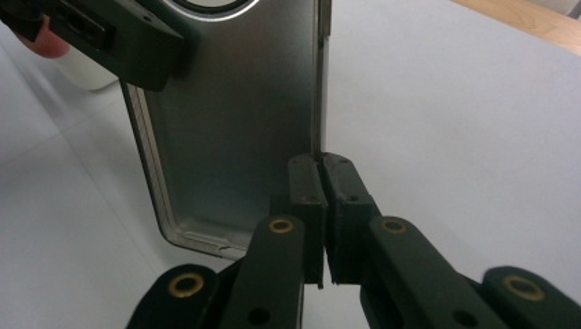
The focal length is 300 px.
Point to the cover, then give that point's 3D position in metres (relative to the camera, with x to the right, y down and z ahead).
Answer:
(226, 137), at (-0.025, -0.010, 0.117)

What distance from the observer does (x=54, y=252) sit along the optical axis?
195 mm

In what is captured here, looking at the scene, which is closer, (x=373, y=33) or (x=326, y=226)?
(x=326, y=226)

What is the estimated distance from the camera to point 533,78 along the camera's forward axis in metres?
0.27

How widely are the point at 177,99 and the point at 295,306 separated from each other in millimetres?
89

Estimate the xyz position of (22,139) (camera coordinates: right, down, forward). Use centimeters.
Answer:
(-22.2, -2.1, 24.6)

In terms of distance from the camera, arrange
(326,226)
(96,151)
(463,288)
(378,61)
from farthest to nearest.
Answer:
(378,61), (96,151), (326,226), (463,288)

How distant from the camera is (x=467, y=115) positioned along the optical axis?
0.803ft

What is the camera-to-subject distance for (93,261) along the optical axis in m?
0.19

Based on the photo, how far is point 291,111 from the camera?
0.322ft

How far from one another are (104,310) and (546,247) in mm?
275

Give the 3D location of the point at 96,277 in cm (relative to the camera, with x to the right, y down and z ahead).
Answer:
(-12.2, 7.2, 18.6)

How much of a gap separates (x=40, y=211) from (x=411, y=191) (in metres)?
0.27

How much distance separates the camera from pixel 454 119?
9.56 inches

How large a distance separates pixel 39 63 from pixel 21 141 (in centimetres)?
10.0

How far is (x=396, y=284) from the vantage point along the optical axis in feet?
0.18

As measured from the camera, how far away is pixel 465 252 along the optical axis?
0.615 ft

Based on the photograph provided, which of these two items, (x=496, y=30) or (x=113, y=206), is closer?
(x=113, y=206)
